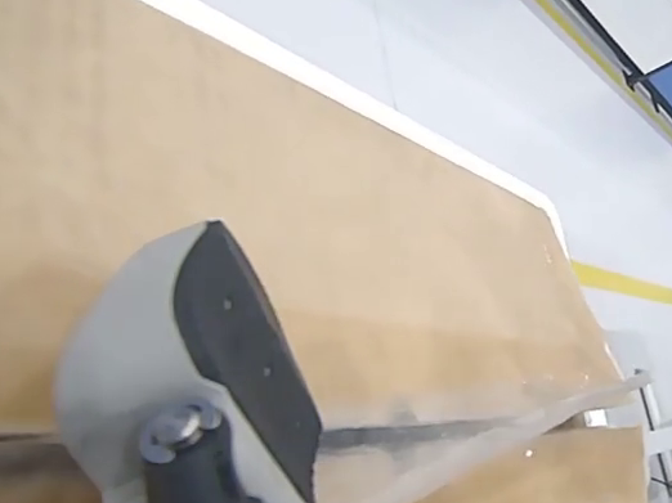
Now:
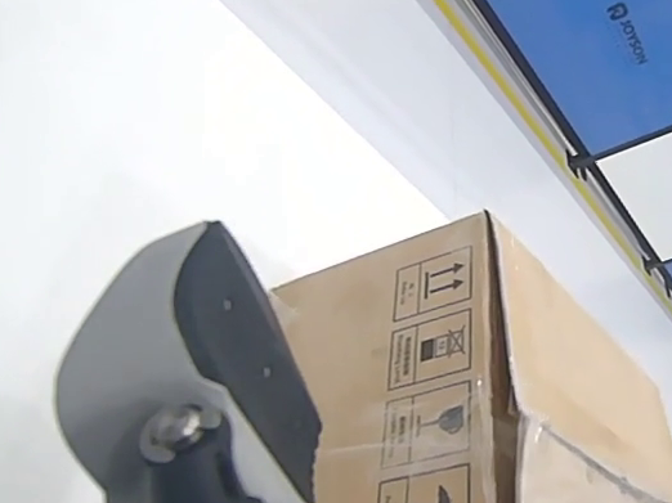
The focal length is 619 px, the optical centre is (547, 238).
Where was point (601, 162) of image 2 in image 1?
out of view
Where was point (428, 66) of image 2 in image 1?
out of view
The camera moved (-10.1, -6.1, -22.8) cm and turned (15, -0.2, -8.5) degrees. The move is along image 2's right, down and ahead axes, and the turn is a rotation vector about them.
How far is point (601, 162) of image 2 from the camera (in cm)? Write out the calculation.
In image 1: out of view, so can't triangulate
Depth ≈ 354.7 cm
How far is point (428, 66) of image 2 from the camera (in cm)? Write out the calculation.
In image 1: out of view, so can't triangulate
Depth ≈ 223.3 cm
